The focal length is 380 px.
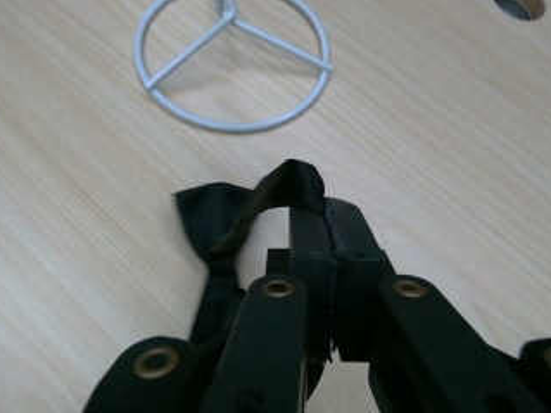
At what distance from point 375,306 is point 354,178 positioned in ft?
0.578

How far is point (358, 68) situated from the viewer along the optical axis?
27.5 centimetres

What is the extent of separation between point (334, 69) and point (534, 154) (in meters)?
0.157

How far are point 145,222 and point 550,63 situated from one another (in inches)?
13.12

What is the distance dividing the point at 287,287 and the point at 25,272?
192 mm

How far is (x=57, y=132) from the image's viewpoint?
23.6 centimetres

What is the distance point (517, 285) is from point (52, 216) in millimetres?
282

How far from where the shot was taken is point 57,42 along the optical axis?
25.9 centimetres

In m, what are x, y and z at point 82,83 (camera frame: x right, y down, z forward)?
(-0.127, -0.081, 0.250)

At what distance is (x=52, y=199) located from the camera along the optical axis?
22.2 cm

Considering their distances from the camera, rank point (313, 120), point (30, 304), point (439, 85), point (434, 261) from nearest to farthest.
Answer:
point (30, 304), point (434, 261), point (313, 120), point (439, 85)

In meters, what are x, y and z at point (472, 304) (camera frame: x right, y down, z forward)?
(0.118, 0.059, 0.221)

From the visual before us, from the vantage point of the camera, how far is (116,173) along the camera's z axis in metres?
0.231

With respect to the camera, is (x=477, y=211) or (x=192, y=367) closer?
(x=192, y=367)

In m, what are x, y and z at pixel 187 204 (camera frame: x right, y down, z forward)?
(-0.051, -0.001, 0.221)

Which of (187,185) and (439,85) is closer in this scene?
(187,185)

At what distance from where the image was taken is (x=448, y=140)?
0.260 metres

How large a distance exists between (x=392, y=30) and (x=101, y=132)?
0.229 m

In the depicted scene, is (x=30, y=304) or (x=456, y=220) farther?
(x=456, y=220)

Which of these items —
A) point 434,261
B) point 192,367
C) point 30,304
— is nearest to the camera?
point 192,367

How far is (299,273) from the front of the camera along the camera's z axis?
0.262 ft

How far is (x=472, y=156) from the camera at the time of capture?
0.258 metres

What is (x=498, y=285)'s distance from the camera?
22.7 centimetres
